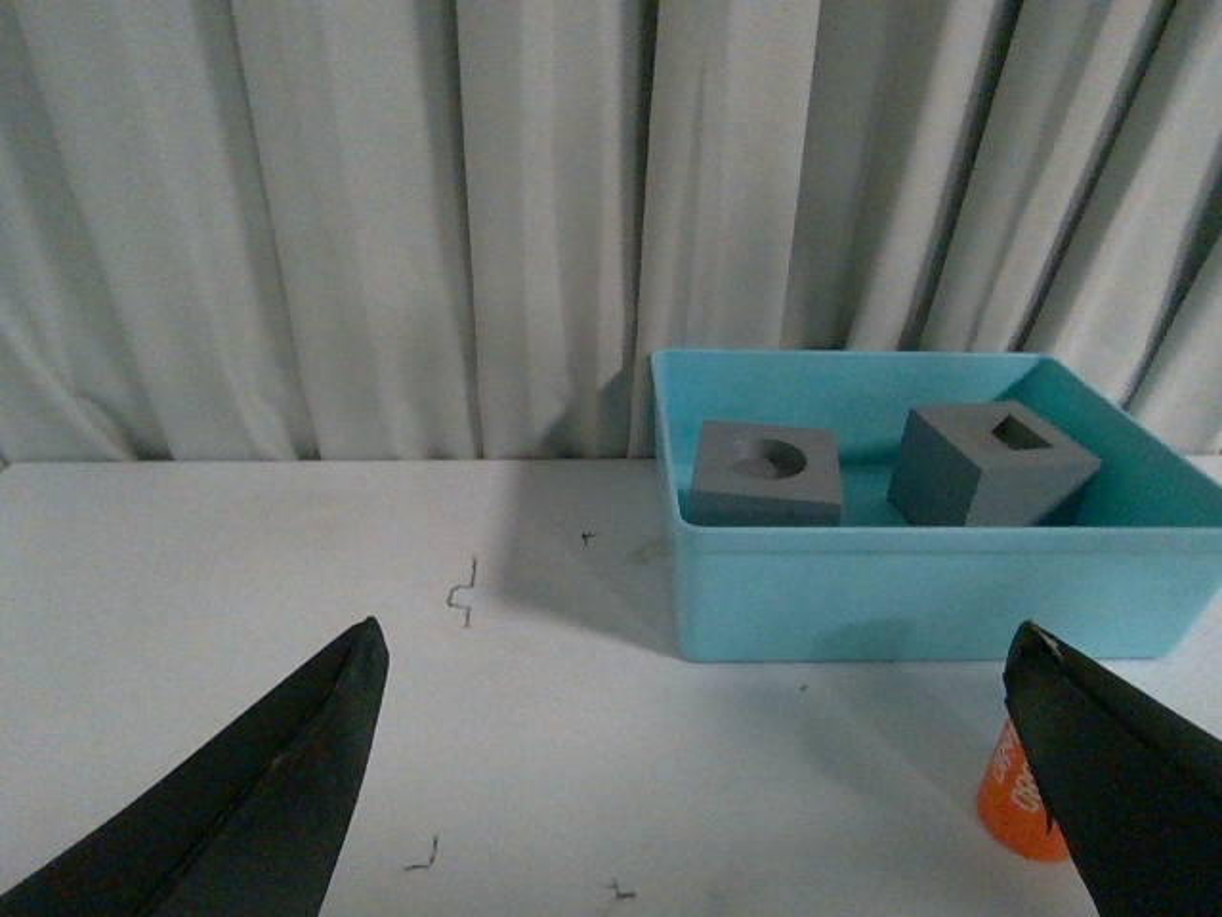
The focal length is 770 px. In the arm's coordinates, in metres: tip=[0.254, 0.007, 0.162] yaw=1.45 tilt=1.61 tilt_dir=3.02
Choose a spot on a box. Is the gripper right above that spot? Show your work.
Box: at (896, 591)
Where the gripper would land: below the image
Offset right in the image ~ 0.153 m
Offset up in the image ~ 0.252 m
Image right, in the arm's axes = (cos(yaw), sin(yaw)) = (cos(1.45), sin(1.45)) = (0.121, 0.993)
Image up, in the arm's axes = (-sin(yaw), cos(yaw)) = (-0.993, 0.121)
Move = offset right * image right + offset up * image up = 0.153 * (0.121, 0.993) + 0.252 * (-0.993, 0.121) = (-0.232, 0.182) m
Target = tip + move = (0.254, 0.007) + (-0.232, 0.182) = (0.022, 0.189) m
Length of the move = sqrt((-0.232)**2 + 0.182**2) = 0.295 m
Lined up (within 0.02 m)? 0.295 >= 0.02, so no
